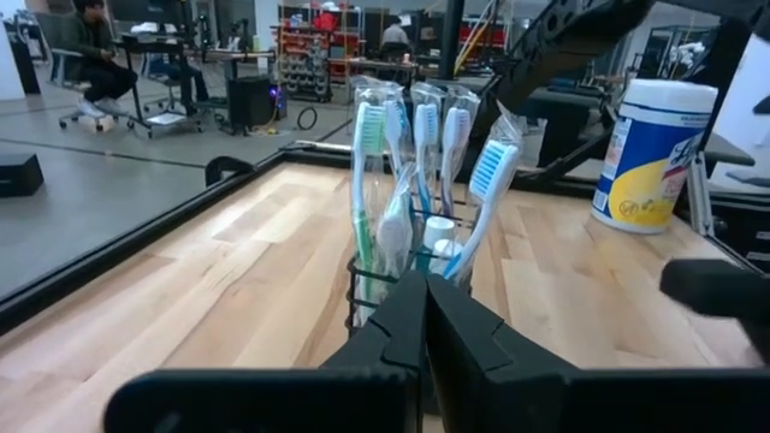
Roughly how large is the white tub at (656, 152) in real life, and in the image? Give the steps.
Actual size ≈ 21.4 cm
Opposite edges: (626, 232), (674, 80)
Apparent size = √((674 − 626)² + (232 − 80)²) = 159 px
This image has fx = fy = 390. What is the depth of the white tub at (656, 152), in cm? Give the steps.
Distance = focal length × actual size / apparent size = 390 × 21.4 / 159 = 52.5 cm
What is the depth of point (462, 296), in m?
0.09
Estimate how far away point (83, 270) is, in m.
0.37
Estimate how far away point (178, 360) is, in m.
0.31
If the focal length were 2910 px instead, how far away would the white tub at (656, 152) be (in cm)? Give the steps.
Distance = focal length × actual size / apparent size = 2910 × 21.4 / 159 = 391.7 cm
